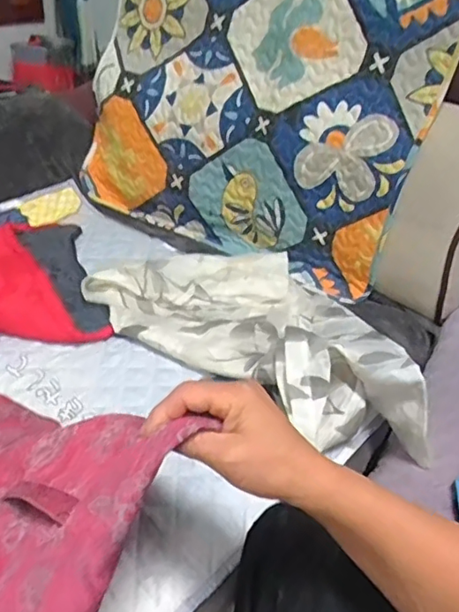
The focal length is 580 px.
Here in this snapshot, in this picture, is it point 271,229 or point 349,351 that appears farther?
point 271,229

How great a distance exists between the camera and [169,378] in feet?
2.51

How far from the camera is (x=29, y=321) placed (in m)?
0.83

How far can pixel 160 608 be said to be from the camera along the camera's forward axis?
1.689 ft

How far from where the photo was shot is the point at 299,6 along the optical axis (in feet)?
3.41

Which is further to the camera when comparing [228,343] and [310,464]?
[228,343]

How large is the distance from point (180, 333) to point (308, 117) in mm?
455

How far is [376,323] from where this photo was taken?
941 mm

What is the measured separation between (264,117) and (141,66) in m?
0.35

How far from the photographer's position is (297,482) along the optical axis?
397 mm

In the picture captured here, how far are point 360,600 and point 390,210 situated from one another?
24.86 inches

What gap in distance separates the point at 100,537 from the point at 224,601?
0.22 meters

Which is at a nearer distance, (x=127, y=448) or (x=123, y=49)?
(x=127, y=448)

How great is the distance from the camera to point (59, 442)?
53.2 centimetres

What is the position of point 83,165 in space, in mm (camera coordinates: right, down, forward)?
(-322, -309, 1315)

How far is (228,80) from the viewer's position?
110.5 centimetres

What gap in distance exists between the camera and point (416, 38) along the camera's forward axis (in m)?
0.95

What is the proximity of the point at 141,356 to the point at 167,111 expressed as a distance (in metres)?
0.58

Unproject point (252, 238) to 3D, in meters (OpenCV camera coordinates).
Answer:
(0.046, -0.128, 1.125)

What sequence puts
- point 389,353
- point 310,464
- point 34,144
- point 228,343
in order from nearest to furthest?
point 310,464 → point 389,353 → point 228,343 → point 34,144

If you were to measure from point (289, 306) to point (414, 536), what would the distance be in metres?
0.53

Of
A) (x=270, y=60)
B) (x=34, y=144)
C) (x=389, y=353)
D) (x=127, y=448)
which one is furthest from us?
(x=34, y=144)

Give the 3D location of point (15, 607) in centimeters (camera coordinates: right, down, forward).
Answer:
(-15.6, 22.0, 41.9)
